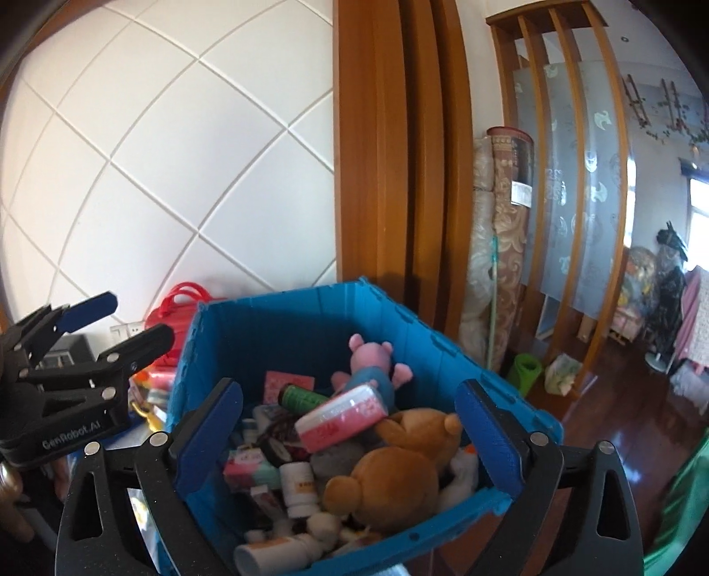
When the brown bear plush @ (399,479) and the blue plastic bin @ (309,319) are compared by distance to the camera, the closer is the brown bear plush.
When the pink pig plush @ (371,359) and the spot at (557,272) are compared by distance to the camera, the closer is the pink pig plush @ (371,359).
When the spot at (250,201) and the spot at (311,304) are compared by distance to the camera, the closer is the spot at (311,304).
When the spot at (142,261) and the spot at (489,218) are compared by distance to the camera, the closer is the spot at (142,261).
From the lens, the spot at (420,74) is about 24.4 inches away.
